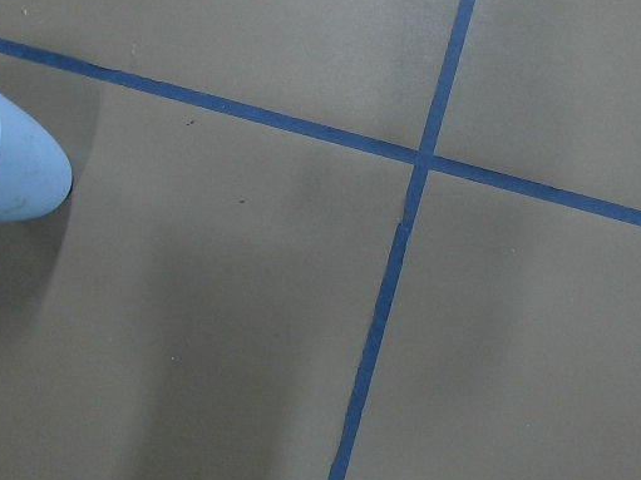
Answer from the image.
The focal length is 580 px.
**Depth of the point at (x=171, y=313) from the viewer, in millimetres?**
389 mm.

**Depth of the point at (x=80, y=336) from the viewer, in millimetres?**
391 mm.

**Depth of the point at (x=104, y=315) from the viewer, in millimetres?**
391 mm.

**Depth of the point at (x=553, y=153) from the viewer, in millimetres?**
386 mm.

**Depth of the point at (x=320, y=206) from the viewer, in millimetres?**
390 mm.

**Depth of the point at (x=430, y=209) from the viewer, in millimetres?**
387 mm.

